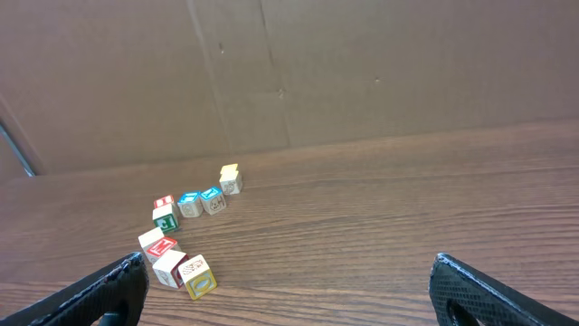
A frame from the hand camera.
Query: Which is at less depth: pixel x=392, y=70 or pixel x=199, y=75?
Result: pixel x=392, y=70
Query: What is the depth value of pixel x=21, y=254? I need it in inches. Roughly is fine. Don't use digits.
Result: nineteen inches
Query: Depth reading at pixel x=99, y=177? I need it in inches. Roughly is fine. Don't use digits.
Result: twenty-nine inches
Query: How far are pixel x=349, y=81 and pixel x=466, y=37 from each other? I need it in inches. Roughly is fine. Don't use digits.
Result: eight inches
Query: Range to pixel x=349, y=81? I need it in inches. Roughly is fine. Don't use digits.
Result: twenty-two inches
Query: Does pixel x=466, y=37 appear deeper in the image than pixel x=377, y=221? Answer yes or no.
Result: yes
